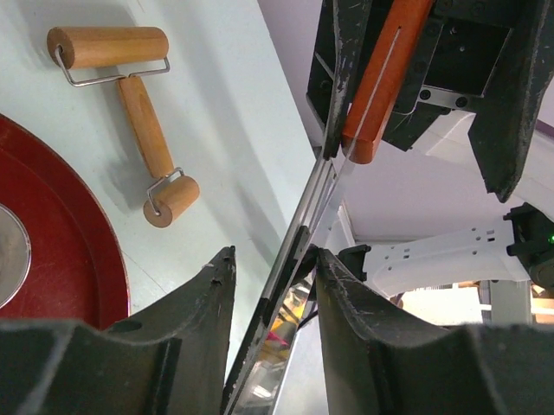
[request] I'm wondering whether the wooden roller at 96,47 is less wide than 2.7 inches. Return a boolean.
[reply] True
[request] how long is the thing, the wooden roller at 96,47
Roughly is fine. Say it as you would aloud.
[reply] Four inches
